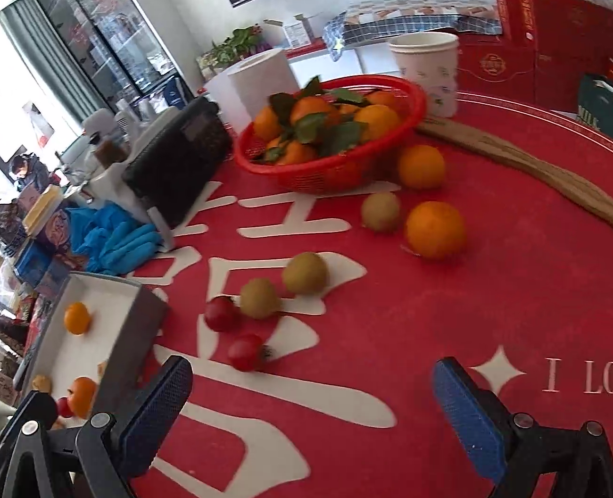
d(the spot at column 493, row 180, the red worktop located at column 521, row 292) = 10 cm.
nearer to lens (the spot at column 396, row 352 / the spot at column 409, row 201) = The spot at column 396, row 352.
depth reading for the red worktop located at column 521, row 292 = 13 cm.
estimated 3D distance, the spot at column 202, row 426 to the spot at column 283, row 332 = 8 cm.
